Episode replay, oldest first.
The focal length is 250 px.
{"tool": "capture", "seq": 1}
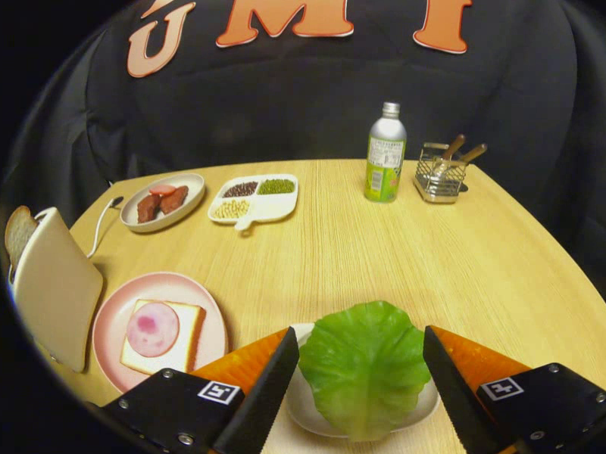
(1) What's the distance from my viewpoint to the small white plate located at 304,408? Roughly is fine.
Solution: 6 in.
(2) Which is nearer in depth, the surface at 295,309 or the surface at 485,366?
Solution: The surface at 485,366.
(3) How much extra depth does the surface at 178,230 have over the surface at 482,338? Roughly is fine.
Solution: 9 in.
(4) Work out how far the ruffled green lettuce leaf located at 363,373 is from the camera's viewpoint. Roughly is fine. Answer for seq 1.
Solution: 6 in.
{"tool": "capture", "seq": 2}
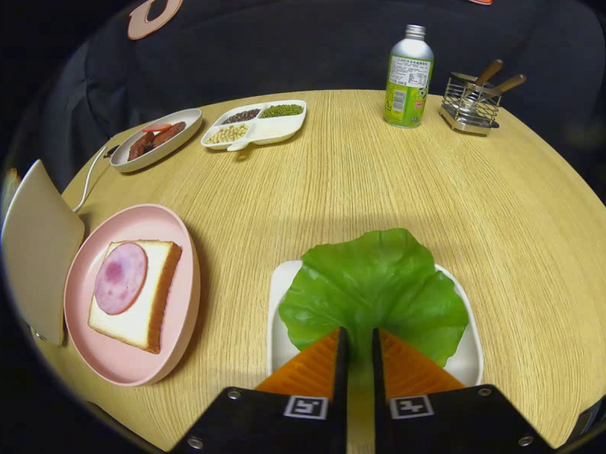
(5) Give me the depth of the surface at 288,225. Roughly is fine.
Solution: 9 in.
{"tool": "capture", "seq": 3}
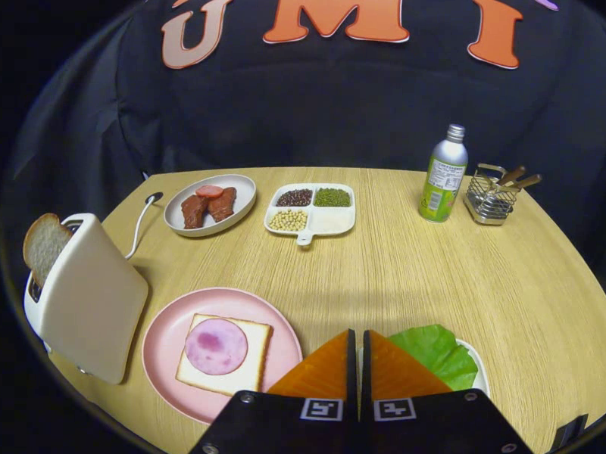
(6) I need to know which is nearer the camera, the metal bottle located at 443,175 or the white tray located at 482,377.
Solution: The white tray.
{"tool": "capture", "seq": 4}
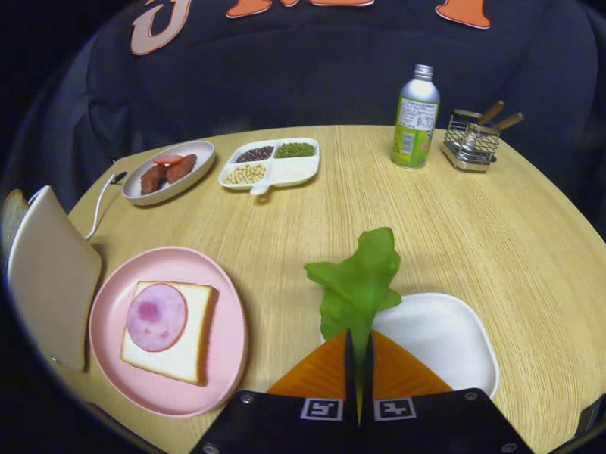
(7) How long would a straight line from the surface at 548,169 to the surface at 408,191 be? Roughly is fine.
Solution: 29 in.
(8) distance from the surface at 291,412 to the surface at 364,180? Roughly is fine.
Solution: 14 in.
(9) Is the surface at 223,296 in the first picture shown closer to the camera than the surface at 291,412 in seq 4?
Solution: No.
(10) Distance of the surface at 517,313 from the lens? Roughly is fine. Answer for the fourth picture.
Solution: 6 in.
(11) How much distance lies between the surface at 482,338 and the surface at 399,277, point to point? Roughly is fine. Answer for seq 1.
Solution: 5 in.
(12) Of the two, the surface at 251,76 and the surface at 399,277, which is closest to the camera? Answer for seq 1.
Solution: The surface at 399,277.
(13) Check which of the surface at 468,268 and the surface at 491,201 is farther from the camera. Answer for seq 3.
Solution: The surface at 491,201.
